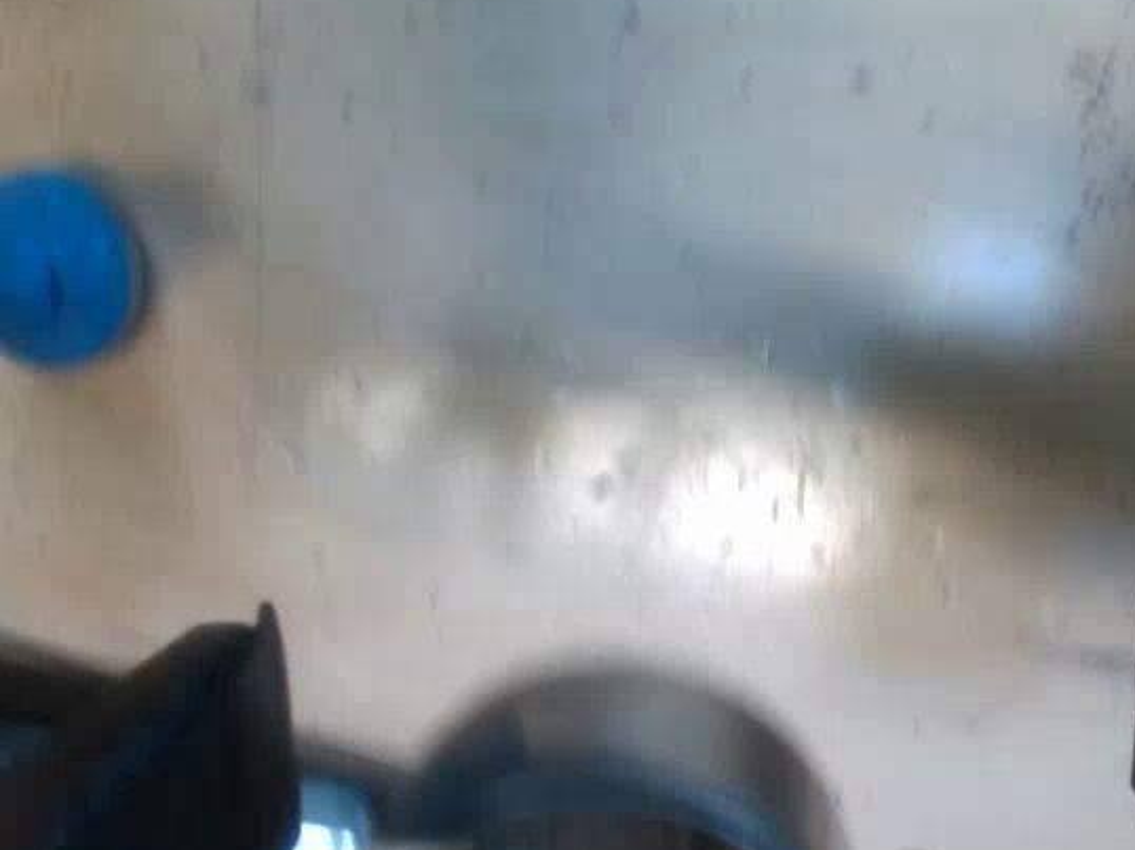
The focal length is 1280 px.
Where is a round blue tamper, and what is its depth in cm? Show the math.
Position in the image: (64, 264)
Endpoints: (77, 167), (77, 365)
Size in the image = 365 - 167 = 198 px
Actual size ~ 5.1 cm
Depth = focal length * actual size / size in the image = 1280 * 5.1 / 198 = 33.0 cm
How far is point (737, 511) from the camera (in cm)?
28.5
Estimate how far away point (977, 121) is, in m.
0.256
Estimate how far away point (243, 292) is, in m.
0.320
